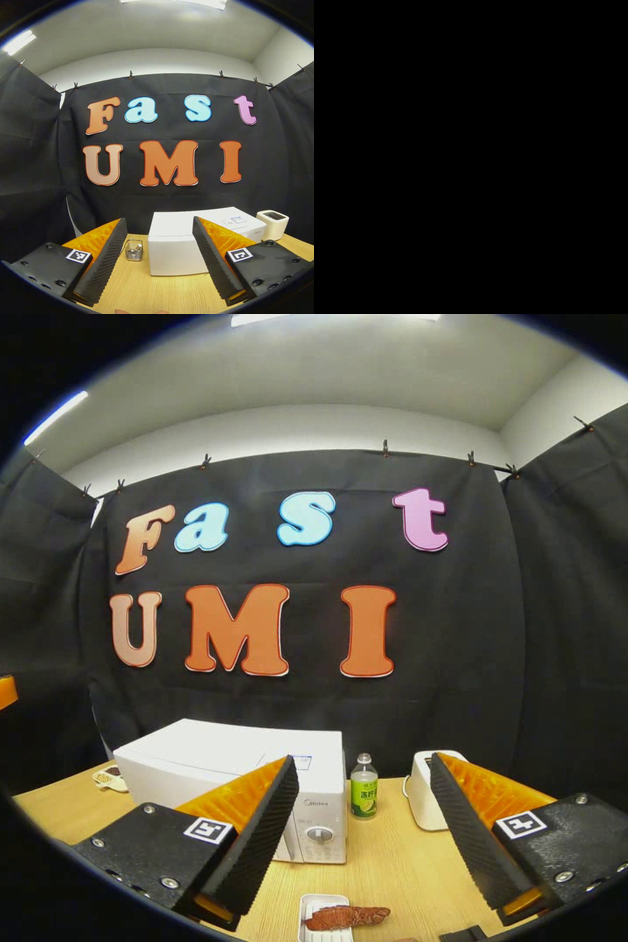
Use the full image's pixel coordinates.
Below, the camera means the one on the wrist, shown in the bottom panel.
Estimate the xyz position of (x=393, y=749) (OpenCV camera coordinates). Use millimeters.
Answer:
(233, 426, 757)

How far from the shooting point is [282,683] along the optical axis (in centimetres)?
82.3

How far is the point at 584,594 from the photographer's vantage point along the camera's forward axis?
1.740 feet

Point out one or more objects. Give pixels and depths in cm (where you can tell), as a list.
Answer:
- green-labelled bottle (363,789): 48.9 cm
- white toaster (422,789): 45.1 cm
- small white tray (326,937)

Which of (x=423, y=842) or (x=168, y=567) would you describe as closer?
(x=423, y=842)

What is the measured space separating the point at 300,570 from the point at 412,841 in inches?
34.18

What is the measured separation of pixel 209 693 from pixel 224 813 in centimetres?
84.2

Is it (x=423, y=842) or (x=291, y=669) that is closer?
(x=423, y=842)

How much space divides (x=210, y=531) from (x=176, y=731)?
2.464 feet

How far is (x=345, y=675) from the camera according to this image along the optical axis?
0.801 meters

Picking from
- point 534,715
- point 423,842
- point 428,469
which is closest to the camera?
point 423,842

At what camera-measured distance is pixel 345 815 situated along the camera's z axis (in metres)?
0.335

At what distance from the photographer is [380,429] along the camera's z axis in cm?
96.4

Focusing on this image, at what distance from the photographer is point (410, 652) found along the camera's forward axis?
786mm

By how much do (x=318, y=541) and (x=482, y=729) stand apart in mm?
879

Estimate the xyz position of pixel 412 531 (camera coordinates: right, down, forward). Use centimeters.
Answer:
(31.2, -36.4, 82.8)

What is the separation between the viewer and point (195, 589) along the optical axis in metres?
0.889

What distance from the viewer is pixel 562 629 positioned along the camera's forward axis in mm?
608
